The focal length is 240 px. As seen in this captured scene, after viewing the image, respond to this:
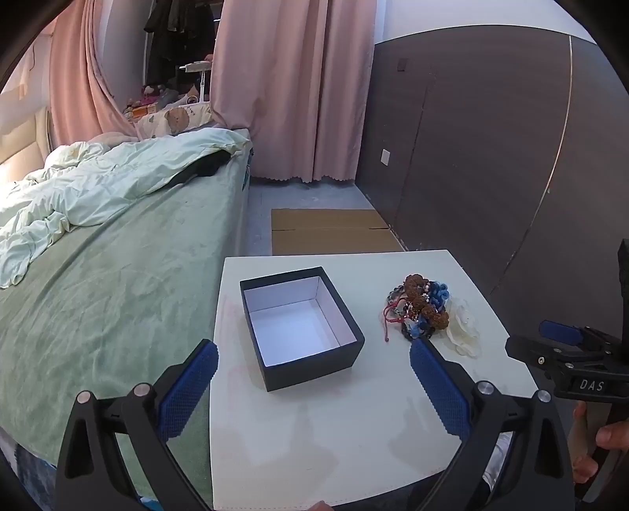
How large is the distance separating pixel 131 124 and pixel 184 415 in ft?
6.71

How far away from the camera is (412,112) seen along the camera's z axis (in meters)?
0.99

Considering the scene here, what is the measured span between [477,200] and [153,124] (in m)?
2.04

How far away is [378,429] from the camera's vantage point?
0.690 feet

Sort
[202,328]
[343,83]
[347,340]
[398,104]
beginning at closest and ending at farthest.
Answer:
1. [347,340]
2. [202,328]
3. [398,104]
4. [343,83]

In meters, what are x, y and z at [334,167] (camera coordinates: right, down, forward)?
(0.151, -0.765, 1.706)

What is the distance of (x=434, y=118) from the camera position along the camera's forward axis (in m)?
0.85

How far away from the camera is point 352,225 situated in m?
1.39

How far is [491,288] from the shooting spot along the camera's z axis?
26.91 inches

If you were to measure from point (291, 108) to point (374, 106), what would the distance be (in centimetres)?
57.3

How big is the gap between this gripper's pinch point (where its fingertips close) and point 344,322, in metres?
0.14

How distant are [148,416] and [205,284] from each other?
0.33 m

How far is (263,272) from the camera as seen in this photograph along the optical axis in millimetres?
378

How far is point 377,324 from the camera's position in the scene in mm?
321

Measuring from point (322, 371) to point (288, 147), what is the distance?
5.318 ft

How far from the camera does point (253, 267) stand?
15.17 inches

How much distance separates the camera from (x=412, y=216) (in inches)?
45.53

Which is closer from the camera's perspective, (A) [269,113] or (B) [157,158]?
(B) [157,158]

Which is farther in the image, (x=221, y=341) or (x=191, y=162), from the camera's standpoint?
(x=191, y=162)

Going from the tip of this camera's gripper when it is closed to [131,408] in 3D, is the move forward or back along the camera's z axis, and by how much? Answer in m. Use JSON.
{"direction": "back", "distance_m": 0.081}

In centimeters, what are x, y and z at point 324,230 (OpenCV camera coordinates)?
(5.2, -21.7, 133.2)

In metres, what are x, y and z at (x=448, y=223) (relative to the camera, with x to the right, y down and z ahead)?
(0.566, -0.192, 0.900)

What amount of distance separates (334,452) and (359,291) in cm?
23.7

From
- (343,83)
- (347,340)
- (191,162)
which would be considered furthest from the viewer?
(343,83)

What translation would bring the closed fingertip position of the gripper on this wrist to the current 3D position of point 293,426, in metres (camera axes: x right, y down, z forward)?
(-0.021, 0.126, 0.079)

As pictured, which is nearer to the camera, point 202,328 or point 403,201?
point 202,328

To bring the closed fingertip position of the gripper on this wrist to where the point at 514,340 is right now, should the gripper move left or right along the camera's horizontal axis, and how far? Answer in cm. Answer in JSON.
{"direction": "right", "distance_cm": 15.5}
